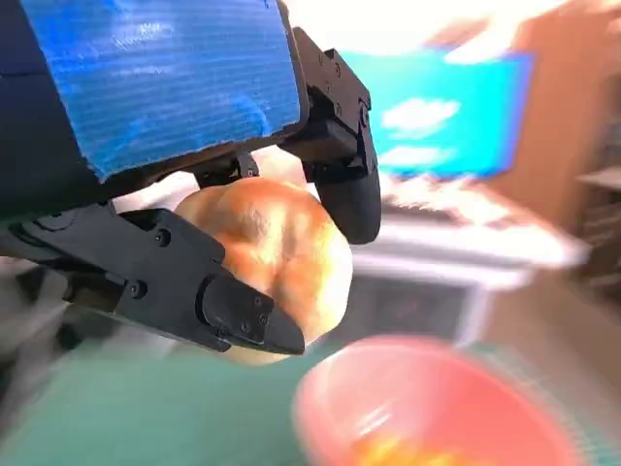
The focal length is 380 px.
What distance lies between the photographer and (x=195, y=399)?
0.423 metres

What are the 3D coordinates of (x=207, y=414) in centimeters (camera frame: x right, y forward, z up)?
(-10.9, 40.4, -19.1)

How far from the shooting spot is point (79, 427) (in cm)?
36.0

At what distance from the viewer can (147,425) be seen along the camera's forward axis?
0.375 m

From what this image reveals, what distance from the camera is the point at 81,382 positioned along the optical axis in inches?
16.55

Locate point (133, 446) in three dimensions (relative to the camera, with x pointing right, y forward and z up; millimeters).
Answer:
(-163, 348, -195)

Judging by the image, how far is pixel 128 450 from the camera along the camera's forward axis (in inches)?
13.50

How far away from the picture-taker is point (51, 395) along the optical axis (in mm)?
394

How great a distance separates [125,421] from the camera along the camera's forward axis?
375mm

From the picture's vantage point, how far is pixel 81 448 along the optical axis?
33.8 centimetres

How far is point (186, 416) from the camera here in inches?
15.56

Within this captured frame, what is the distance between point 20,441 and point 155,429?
0.112 m

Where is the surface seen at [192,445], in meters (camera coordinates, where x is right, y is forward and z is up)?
(-0.111, 0.360, -0.200)
